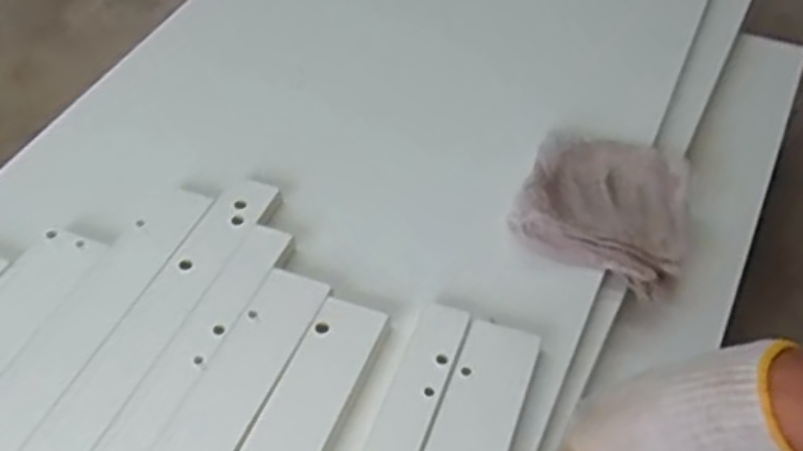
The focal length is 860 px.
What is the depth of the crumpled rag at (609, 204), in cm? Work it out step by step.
Opposite edges: (525, 179), (687, 249)
True span ~ 16.7 cm
Span in the image = sqrt((687 - 525)**2 + (249 - 179)**2) = 176 px
Distance = focal length * true span / span in the image = 860 * 16.7 / 176 = 81.6 cm
